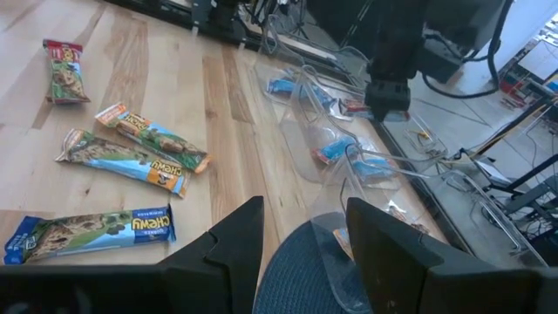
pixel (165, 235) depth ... 0.26 m
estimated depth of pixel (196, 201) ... 0.32 m
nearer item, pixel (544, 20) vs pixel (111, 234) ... pixel (111, 234)
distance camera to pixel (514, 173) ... 2.98 m
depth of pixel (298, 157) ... 0.46 m
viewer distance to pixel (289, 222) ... 0.36 m
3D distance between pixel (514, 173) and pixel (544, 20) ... 2.23 m
